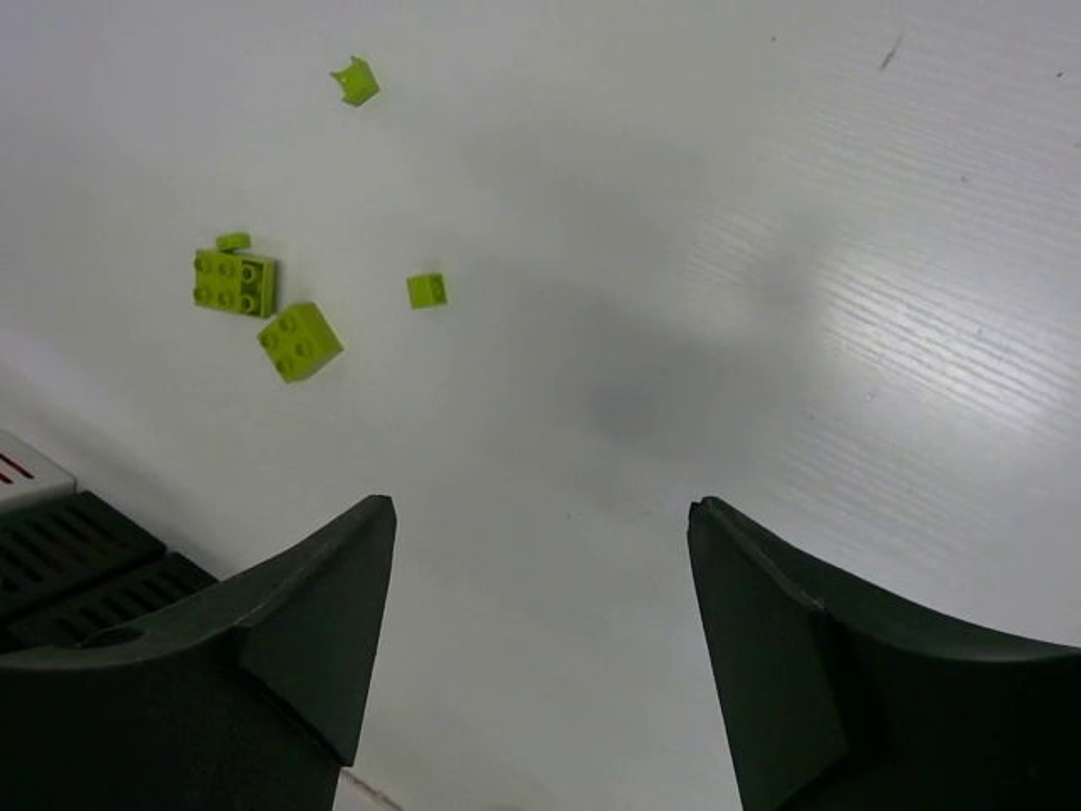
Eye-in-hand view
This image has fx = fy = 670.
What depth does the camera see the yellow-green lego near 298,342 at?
Approx. 13.8 in

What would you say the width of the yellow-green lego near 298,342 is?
Approx. 1.4 in

